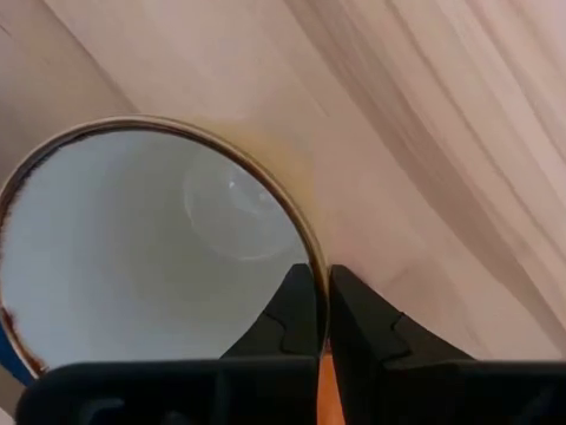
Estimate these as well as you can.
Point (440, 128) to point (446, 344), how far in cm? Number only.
21.7

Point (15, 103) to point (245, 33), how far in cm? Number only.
16.1

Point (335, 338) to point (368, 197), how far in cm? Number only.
18.3

